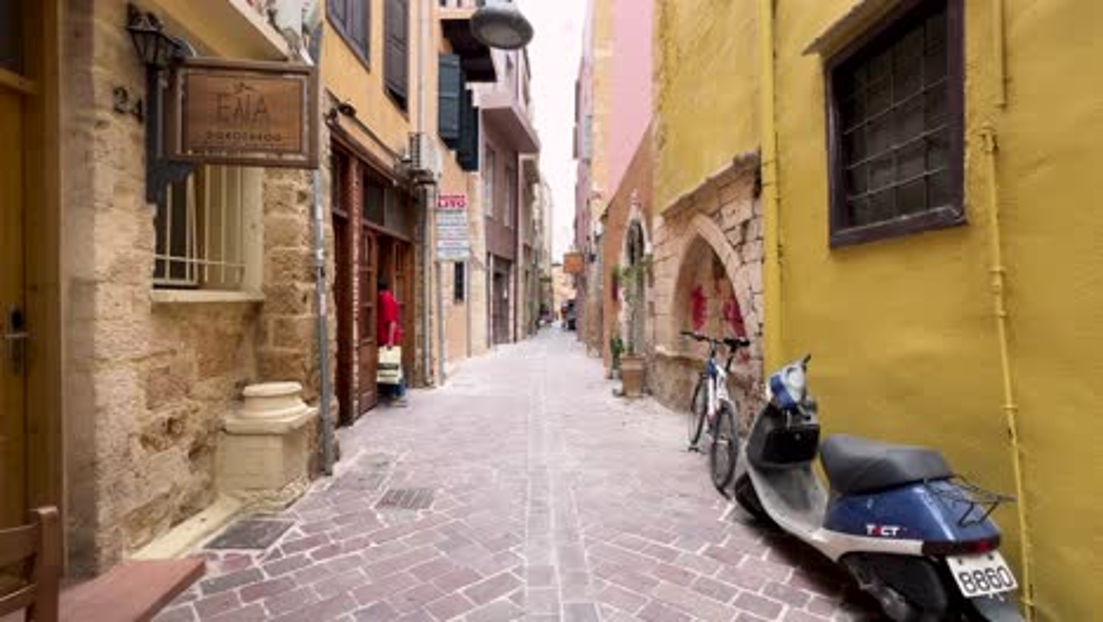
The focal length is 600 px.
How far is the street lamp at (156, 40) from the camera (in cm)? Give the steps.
Edge pixels: (127, 7), (173, 60)
Physical span: about 33.5 cm
Span in pixels = sqrt((173 - 127)^2 + (60 - 7)^2) = 70 px
Distance from the camera = focal length * physical span / span in pixels = 600 * 33.5 / 70 = 287.1 cm
